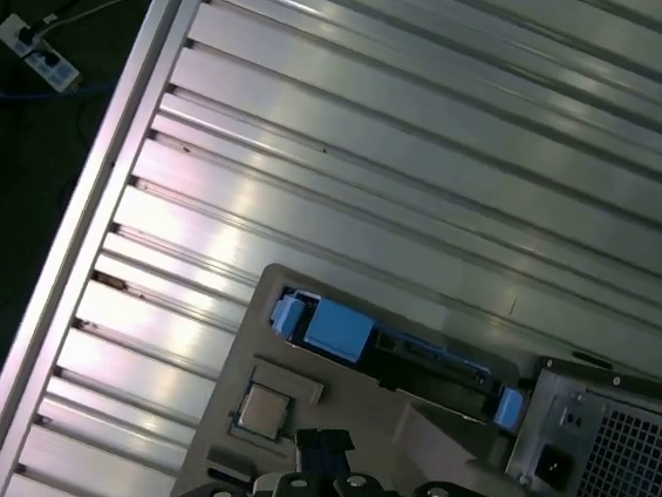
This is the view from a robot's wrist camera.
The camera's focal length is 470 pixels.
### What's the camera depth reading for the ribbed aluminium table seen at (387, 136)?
about 37.5 centimetres

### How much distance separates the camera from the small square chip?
about 34.6 centimetres

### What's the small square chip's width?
about 3.4 centimetres

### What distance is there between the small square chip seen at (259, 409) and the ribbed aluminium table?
about 23.7 centimetres

